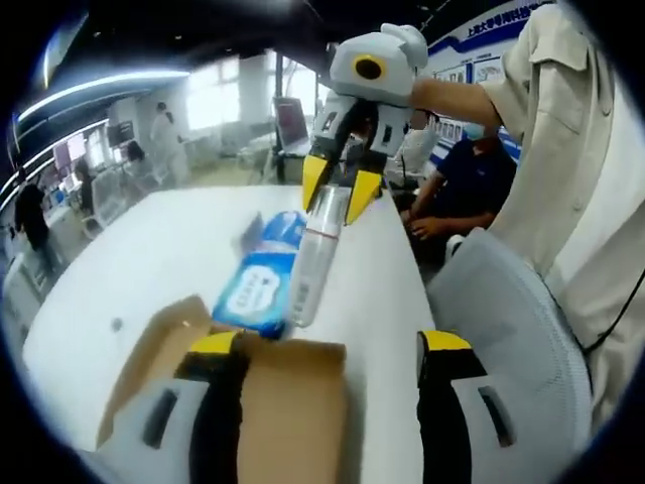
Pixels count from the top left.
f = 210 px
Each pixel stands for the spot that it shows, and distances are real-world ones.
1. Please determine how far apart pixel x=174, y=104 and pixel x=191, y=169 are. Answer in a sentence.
The distance is about 211.7 centimeters.
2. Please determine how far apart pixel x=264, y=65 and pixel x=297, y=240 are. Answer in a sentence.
The distance is about 482.7 centimeters.
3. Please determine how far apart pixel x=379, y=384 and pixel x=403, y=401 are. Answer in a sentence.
The distance is about 4.3 centimeters.
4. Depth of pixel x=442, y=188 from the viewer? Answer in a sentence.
It's roughly 102.3 centimeters from the lens.
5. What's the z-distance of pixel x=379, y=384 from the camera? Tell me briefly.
Around 22.9 centimeters.
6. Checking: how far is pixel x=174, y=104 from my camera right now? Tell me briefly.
Depth: 328.6 centimeters.
